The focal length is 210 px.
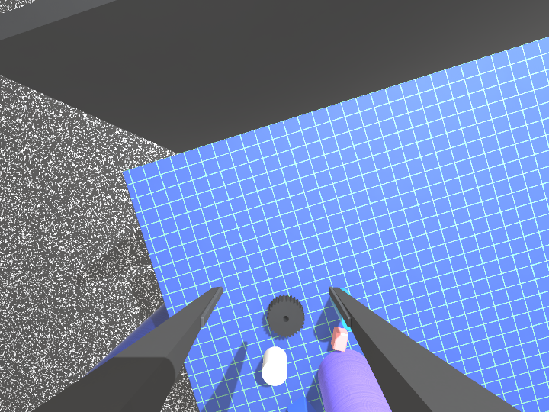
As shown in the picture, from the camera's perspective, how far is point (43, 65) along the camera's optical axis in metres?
0.212

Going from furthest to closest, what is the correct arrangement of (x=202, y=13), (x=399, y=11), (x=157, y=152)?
(x=157, y=152), (x=399, y=11), (x=202, y=13)

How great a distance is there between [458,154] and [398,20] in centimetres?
21.0

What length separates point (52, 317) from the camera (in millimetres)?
1036

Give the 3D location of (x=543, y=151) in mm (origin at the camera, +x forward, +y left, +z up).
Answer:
(304, -383, 78)

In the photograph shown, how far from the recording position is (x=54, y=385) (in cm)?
104.8

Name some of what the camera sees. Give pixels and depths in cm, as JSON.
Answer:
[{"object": "mug", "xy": [349, 384], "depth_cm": 26.3}, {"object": "block", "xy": [339, 339], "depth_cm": 30.4}, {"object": "gear", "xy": [287, 321], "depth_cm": 30.2}, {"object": "cylinder", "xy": [274, 366], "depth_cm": 29.6}]

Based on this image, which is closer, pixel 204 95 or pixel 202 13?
pixel 202 13

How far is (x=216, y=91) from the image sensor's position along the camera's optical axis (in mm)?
342

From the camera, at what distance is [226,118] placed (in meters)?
0.452

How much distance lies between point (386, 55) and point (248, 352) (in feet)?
1.837

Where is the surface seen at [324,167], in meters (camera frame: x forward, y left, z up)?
(0.312, -0.073, 0.056)

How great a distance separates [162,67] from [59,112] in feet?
3.843

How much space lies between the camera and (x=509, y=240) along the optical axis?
0.310 m

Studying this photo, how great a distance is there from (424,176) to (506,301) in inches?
8.67

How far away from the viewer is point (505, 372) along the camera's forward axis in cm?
31.7

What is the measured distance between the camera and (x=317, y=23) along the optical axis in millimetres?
265

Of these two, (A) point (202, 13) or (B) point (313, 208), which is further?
(B) point (313, 208)
